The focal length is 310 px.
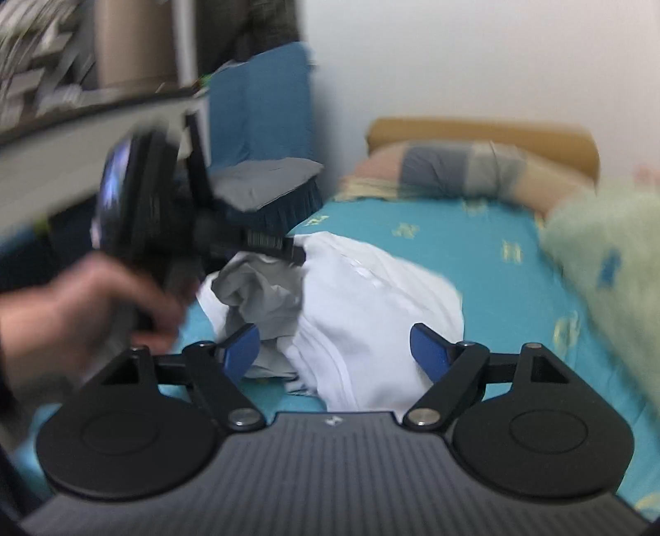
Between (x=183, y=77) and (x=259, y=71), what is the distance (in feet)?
2.908

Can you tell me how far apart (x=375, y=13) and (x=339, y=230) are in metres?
0.984

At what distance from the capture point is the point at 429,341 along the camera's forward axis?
0.118 m

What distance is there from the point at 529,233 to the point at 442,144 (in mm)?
369

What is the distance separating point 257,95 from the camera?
1.149 metres

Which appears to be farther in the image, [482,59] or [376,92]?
[376,92]

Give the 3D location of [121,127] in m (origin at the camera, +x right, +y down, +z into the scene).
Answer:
(-0.502, -0.307, 0.539)

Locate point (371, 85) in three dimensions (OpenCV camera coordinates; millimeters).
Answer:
(145, -695, 1086)

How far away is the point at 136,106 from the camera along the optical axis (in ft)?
1.811

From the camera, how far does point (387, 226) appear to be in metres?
0.611

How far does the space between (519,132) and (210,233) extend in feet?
3.351

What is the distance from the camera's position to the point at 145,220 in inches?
6.54

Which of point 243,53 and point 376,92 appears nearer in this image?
point 376,92

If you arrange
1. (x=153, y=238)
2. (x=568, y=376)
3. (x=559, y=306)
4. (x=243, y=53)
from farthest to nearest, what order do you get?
(x=243, y=53), (x=559, y=306), (x=153, y=238), (x=568, y=376)

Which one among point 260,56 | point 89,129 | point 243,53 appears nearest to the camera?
point 89,129

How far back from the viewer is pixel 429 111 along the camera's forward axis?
1026 millimetres

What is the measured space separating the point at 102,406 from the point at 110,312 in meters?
0.142

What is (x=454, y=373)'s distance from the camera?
0.245ft

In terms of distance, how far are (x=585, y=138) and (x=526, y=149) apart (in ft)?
0.860

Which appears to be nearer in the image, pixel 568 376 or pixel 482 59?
pixel 568 376

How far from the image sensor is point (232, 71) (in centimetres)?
122.6

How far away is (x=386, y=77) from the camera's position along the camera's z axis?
1.046 meters

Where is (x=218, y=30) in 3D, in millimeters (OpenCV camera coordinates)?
(-701, -1354, 1349)
